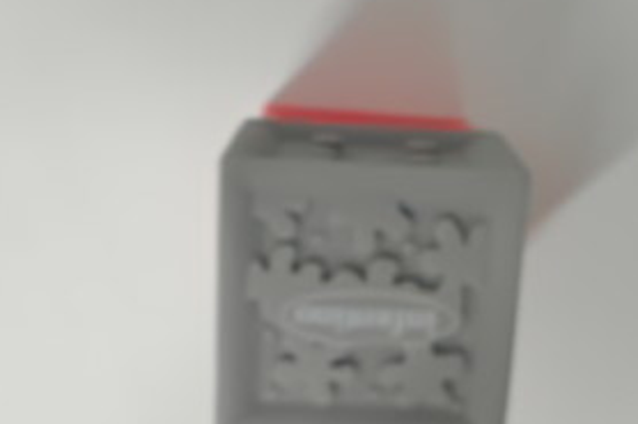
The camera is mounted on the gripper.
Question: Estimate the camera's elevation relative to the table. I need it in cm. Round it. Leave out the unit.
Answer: 31

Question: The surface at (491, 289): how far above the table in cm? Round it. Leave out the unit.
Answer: 10

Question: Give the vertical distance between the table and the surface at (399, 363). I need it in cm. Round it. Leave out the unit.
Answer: 11

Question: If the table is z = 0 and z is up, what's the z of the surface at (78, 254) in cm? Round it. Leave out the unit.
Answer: 0

